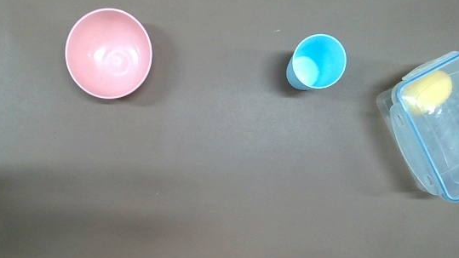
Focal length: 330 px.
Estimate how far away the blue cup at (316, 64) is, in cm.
51.3
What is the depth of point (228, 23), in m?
0.53
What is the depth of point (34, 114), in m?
0.56
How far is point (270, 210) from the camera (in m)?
0.56
